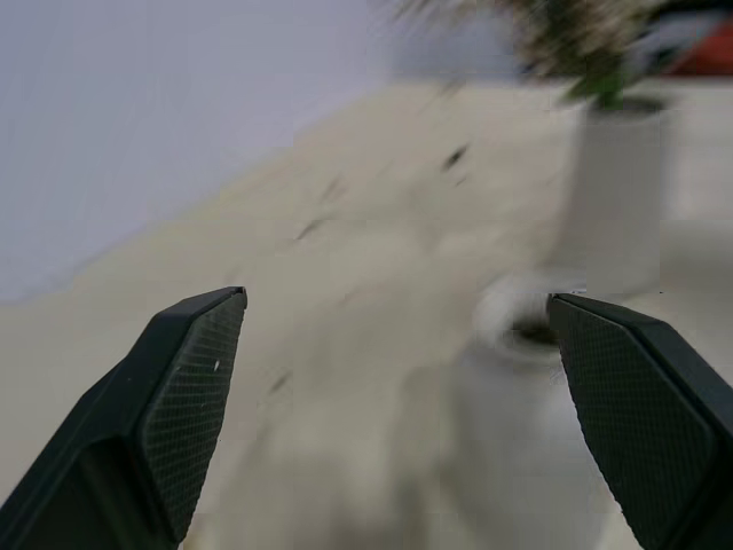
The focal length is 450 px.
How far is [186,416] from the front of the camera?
69 millimetres

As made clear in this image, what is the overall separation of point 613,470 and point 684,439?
0.020 m

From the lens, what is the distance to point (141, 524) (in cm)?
6.3

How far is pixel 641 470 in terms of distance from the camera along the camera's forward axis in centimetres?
7.1

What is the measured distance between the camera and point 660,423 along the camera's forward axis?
0.218 feet

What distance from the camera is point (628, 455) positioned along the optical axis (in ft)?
0.243

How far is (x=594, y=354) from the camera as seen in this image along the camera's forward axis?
85mm

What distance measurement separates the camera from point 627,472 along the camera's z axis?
2.93 inches

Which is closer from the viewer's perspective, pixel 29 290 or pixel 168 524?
pixel 168 524

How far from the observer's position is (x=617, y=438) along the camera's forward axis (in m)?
0.077

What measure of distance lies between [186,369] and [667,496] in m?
0.074

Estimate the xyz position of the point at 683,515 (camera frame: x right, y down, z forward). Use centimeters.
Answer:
(4.4, 3.3, 6.2)

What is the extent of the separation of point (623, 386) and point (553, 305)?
0.032m

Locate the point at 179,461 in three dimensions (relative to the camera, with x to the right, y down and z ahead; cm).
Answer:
(-2.8, 2.8, 6.7)

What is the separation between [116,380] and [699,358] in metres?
0.087

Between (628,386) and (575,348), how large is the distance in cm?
2.0

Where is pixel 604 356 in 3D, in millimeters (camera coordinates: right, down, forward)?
(43, 15, 82)

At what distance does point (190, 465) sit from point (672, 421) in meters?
0.073

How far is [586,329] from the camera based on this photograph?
0.089m
